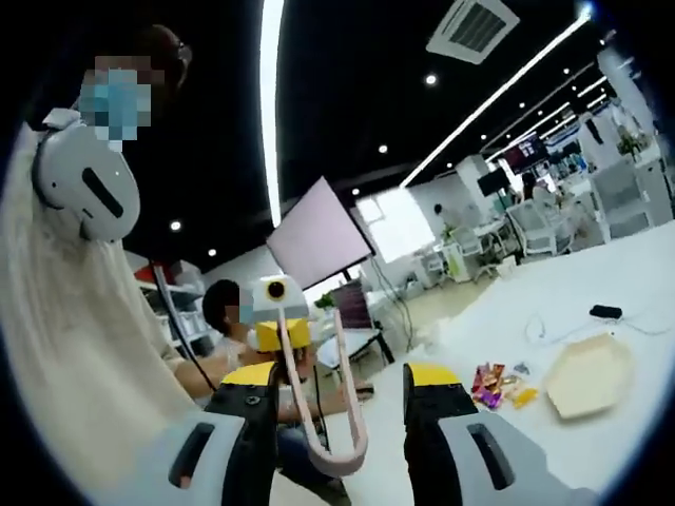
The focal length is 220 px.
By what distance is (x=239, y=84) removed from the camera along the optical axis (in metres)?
1.40

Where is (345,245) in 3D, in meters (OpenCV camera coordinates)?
(0.015, -0.064, 0.867)

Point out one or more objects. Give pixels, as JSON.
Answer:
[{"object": "white table", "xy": [633, 269]}, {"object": "cream hexagonal container", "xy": [585, 373]}]

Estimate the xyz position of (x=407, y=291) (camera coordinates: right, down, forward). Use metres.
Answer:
(1.462, 0.662, 4.771)

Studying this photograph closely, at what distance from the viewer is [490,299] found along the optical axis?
820 mm

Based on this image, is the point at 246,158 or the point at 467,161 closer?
the point at 246,158

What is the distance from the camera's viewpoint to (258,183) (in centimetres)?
308.5

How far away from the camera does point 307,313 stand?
29.0 cm

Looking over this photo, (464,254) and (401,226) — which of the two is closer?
(464,254)

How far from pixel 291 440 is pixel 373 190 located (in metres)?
5.48

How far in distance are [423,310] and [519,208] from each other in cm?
249.0

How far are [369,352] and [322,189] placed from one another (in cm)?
260.2

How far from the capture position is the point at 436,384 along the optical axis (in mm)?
76

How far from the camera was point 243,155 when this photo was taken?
237.8 centimetres

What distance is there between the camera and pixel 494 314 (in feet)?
2.26

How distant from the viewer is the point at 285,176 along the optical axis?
3.31m

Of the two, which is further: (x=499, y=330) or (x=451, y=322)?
(x=451, y=322)

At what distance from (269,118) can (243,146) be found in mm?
955
